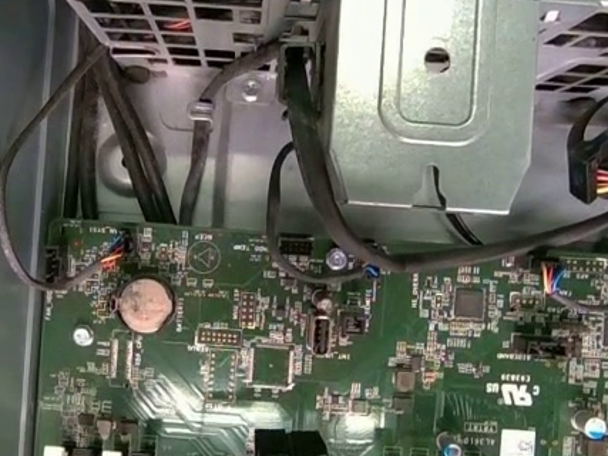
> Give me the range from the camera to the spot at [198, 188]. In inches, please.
approx. 9.0in
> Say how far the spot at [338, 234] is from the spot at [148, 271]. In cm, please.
approx. 8.8cm
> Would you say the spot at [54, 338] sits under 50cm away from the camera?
yes
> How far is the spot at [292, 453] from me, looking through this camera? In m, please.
approx. 0.133m
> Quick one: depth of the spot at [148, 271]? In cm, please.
approx. 21.1cm
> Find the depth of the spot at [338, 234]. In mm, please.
approx. 158mm
